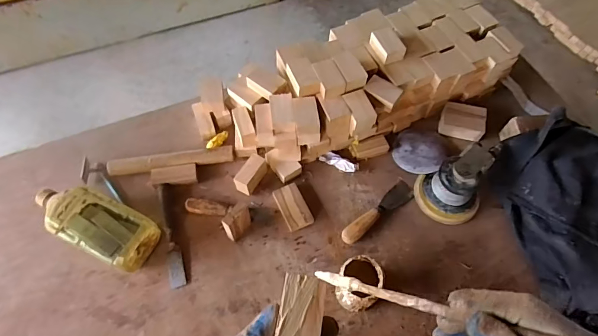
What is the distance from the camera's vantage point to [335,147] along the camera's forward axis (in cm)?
73.5

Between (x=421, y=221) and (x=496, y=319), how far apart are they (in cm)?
41.6

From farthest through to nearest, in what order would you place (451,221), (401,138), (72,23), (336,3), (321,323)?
(336,3), (72,23), (401,138), (451,221), (321,323)

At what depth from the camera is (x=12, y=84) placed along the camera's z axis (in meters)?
1.658

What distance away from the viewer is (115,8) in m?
1.738

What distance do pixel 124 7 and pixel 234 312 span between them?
5.373 ft

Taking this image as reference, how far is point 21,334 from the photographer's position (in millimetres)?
588

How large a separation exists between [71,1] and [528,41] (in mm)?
2088

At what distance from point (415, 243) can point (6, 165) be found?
29.89 inches

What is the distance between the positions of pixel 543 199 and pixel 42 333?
32.75 inches

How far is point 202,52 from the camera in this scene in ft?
5.963

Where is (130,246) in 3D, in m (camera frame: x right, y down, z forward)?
(-0.260, 0.121, 0.592)

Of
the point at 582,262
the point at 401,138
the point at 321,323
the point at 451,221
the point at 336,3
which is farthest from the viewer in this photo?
the point at 336,3

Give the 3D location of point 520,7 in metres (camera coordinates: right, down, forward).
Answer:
(1.061, -0.768, 1.851)

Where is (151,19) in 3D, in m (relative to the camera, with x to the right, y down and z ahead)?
(-0.695, -0.697, 1.816)

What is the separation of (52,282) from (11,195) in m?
0.188

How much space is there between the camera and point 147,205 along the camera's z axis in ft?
2.274

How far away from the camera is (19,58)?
66.70 inches

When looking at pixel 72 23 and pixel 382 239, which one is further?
pixel 72 23

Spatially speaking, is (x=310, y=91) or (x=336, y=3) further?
(x=336, y=3)

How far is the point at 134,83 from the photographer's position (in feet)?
5.636

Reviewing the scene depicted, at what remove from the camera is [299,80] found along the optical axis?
66.8 cm

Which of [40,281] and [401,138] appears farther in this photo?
[401,138]
